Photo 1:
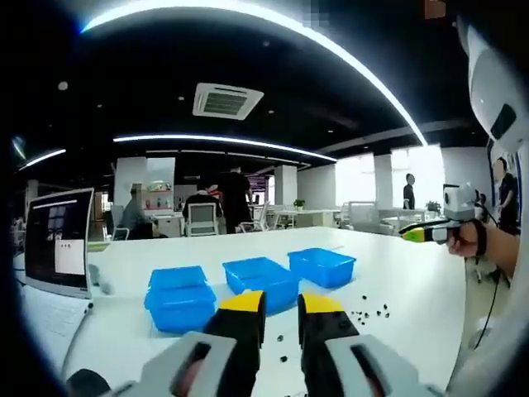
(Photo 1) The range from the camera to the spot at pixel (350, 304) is 0.30 m.
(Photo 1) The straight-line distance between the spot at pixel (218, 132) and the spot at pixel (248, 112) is 1.23 m.
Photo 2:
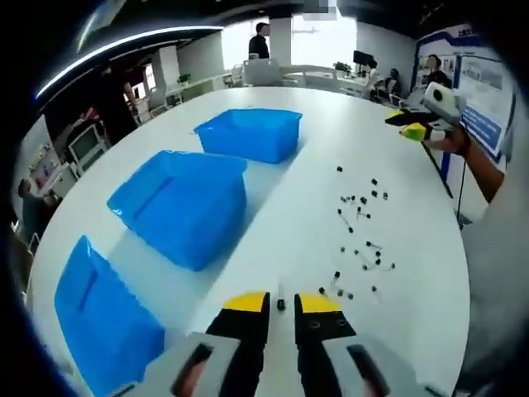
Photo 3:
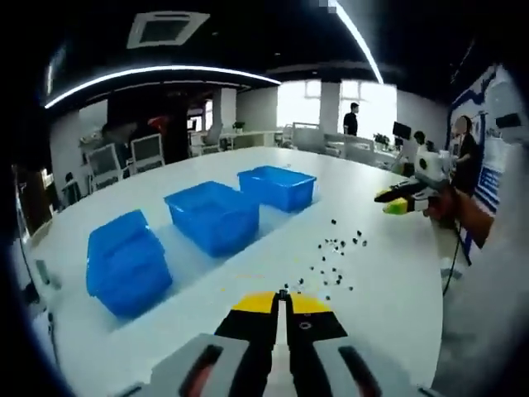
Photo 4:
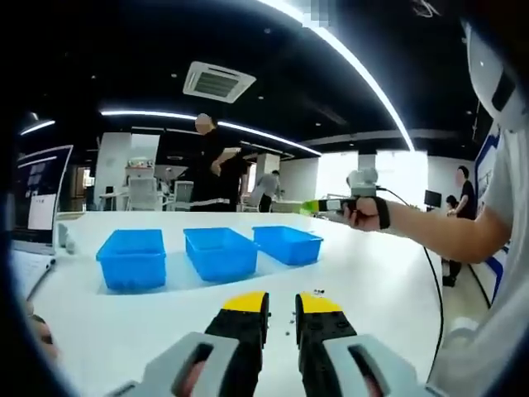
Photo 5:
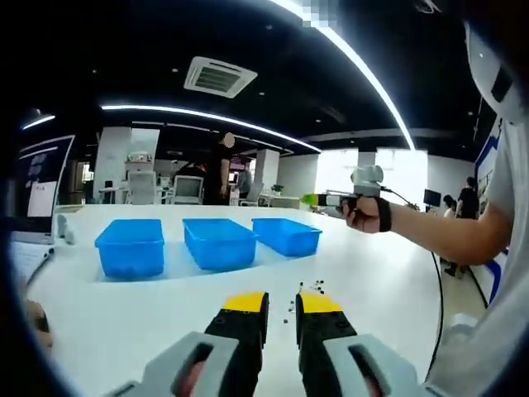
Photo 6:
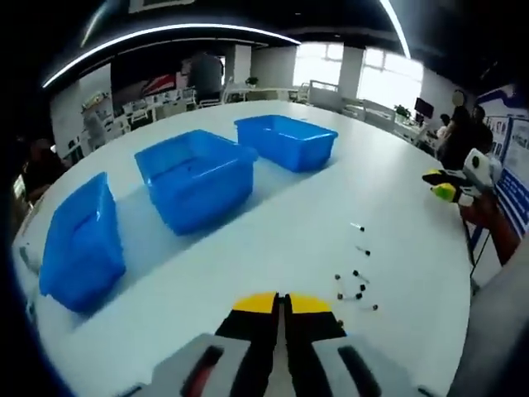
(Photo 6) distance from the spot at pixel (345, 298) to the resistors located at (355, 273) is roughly 0.03 m
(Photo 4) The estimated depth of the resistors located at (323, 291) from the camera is 0.27 m.
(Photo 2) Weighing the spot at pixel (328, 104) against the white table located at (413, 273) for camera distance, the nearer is the white table located at (413, 273).
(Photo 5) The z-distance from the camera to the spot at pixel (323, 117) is 3.30 m.
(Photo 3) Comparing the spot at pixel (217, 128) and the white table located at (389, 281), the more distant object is the spot at pixel (217, 128).
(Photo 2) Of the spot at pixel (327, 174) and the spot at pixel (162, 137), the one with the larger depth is the spot at pixel (162, 137).
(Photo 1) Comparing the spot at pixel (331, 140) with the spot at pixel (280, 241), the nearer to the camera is the spot at pixel (280, 241).
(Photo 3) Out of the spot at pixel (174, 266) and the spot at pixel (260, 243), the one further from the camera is the spot at pixel (260, 243).
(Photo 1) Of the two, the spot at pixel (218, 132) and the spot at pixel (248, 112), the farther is the spot at pixel (218, 132).
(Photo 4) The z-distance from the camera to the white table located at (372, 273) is 0.35 m.
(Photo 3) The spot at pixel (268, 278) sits 0.21 m from the camera.
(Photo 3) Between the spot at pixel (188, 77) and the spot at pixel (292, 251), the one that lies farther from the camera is the spot at pixel (188, 77).
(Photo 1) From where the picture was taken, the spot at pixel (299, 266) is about 0.46 m away.
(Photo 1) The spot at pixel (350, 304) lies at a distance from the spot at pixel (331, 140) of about 4.58 m.
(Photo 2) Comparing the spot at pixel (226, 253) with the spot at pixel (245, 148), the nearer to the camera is the spot at pixel (226, 253).
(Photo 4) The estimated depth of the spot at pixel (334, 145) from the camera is 4.73 m.
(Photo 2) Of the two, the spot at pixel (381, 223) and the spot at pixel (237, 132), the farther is the spot at pixel (237, 132).
